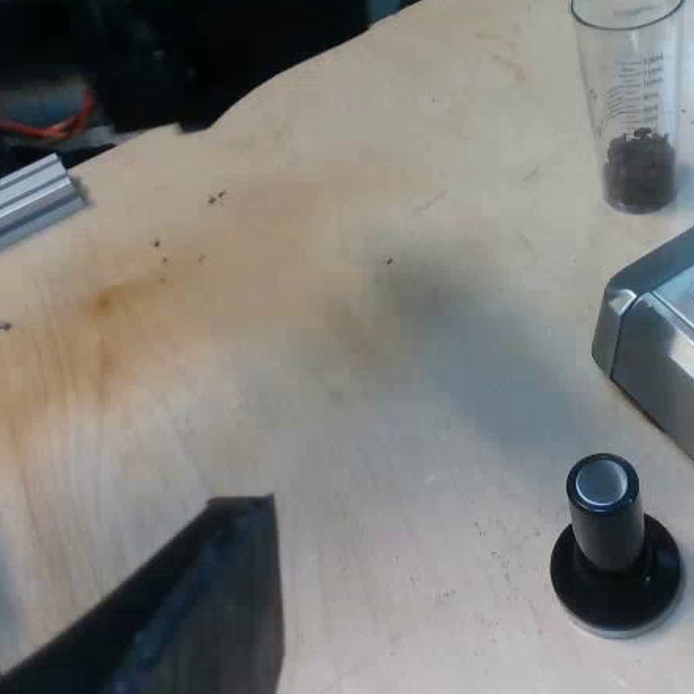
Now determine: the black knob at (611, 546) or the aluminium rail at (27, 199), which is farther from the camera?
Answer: That's the aluminium rail.
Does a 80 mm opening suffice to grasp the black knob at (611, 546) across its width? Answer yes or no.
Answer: yes
